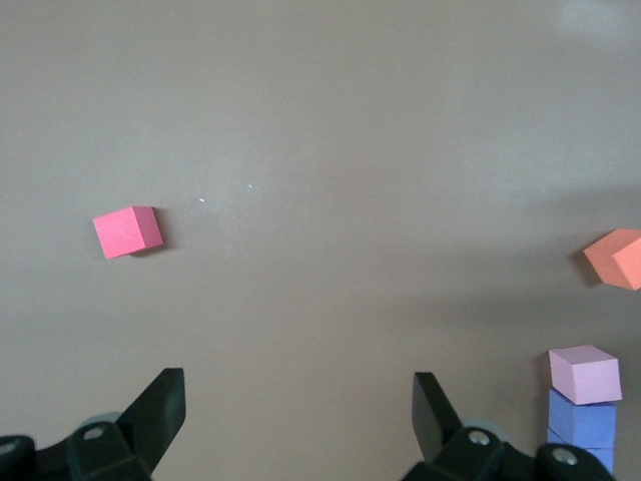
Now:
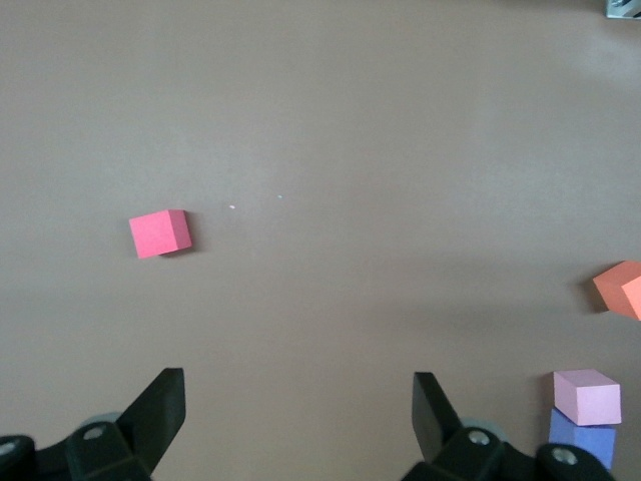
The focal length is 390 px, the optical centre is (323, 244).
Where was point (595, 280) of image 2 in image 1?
[586, 251]
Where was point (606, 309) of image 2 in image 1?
[599, 281]
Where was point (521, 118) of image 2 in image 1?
[497, 87]
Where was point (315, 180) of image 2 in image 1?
[286, 166]
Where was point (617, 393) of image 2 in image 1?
[616, 368]
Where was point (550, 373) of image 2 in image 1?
[546, 352]
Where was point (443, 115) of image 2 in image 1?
[415, 89]
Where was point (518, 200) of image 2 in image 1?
[500, 173]
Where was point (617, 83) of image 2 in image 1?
[595, 43]
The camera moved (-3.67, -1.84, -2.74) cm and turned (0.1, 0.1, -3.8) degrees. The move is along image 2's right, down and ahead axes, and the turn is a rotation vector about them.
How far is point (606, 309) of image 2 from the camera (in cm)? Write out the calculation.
In image 1: (599, 281)
Lens distortion: small
Without the rotation = (599, 281) rotated by (-0.1, -0.1, 3.8) degrees = (595, 300)
Parallax in x = 595 - 606 = -11 px
Pixels from centre = 595 - 323 = 272 px
Depth = (focal length × move right - pixels from centre × move ahead) / parallax = (390 × (-3.67) - 272 × (-2.74)) / (-11) = (-1431.3 - (-745.28)) / (-11) = -686.02 / (-11) = 62.4 cm
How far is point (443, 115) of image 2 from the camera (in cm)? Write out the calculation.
In image 1: (415, 89)
Lens distortion: small
Without the rotation = (415, 89) rotated by (-0.1, -0.1, 3.8) degrees = (424, 96)
Parallax in x = 424 - 443 = -19 px
Pixels from centre = 424 - 323 = 101 px
Depth = (focal length × move right - pixels from centre × move ahead) / parallax = (390 × (-3.67) - 101 × (-2.74)) / (-19) = (-1431.3 - (-276.74)) / (-19) = -1154.56 / (-19) = 60.8 cm
